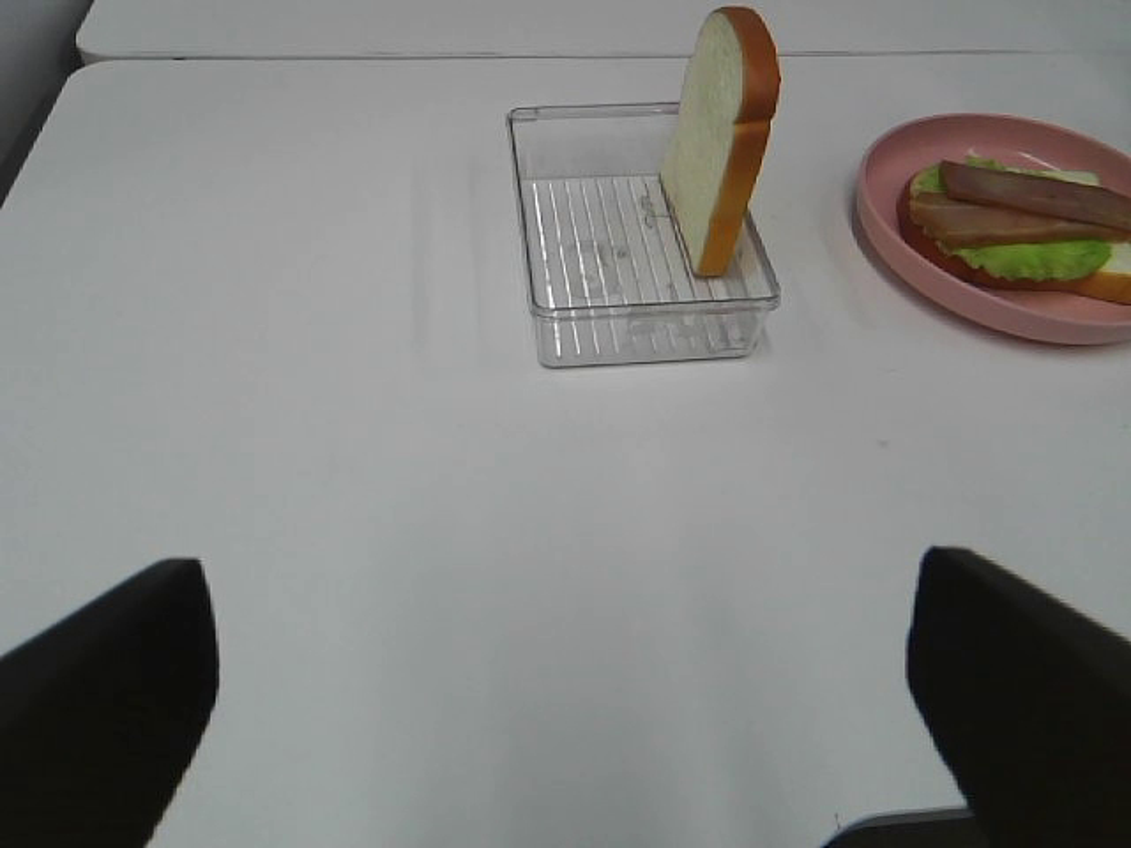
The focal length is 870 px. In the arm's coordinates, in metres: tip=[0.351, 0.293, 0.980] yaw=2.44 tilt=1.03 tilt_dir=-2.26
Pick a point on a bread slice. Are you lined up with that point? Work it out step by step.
Bread slice: pixel (728, 98)
Spot straight below the gripper: below the picture
Error right in the picture ≈ 0.090 m
Error up in the picture ≈ 0.358 m
Picture right, in the arm's axes = (cos(yaw), sin(yaw)) = (cos(2.44), sin(2.44)) = (-0.764, 0.645)
Picture up, in the arm's axes = (-sin(yaw), cos(yaw)) = (-0.645, -0.764)
Move = error right × picture right + error up × picture up = 0.090 × (-0.764, 0.645) + 0.358 × (-0.645, -0.764) = (-0.300, -0.215) m
New position = tip + move = (0.351, 0.293) + (-0.300, -0.215) = (0.051, 0.078) m
Distance to move = √((-0.300)² + (-0.215)²) = 0.369 m
Lined up (within 0.02 m)? 0.369 ≥ 0.02, so no
